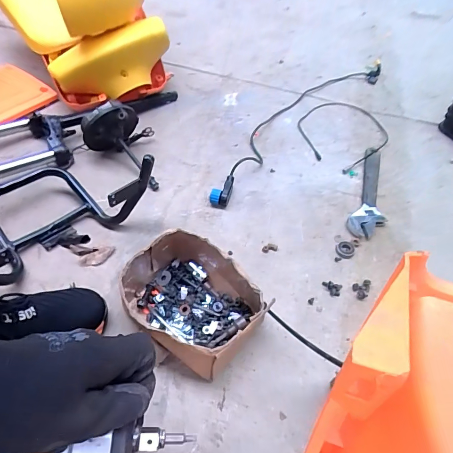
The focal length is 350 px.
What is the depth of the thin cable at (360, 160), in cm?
91.8
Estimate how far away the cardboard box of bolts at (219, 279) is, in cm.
54.0
